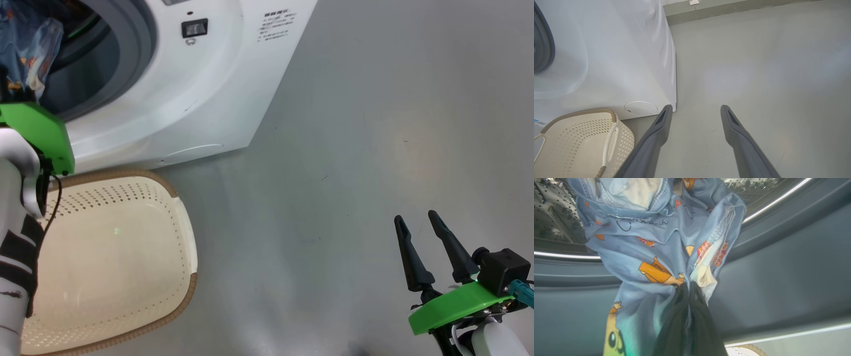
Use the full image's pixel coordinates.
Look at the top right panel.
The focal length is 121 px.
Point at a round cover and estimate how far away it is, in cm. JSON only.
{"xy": [641, 108], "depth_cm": 40.2}
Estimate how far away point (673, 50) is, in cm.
58.4
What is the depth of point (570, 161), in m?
0.393
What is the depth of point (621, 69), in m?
0.267
